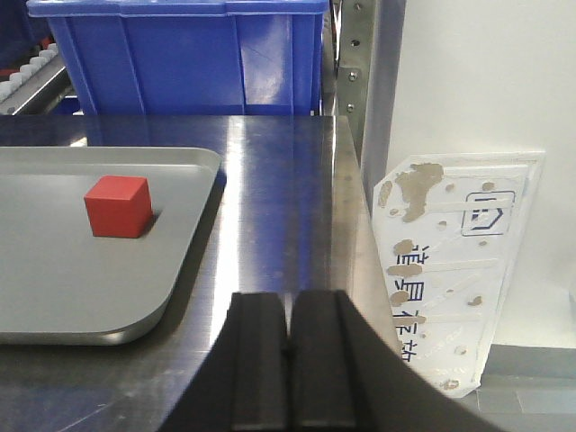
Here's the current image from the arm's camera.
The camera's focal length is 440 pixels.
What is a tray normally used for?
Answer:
Holding or carrying items.
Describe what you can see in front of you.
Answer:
A grey tray with a red block in it sits on a dark, shiny metal surface. To the right is a white panel with worn brown patches and dark printed characters, and a blue container stands at the back. Dark gripper fingers show at the bottom of the view.
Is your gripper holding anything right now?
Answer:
No, nothing that can be seen.
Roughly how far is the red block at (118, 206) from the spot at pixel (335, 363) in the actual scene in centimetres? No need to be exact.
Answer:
27
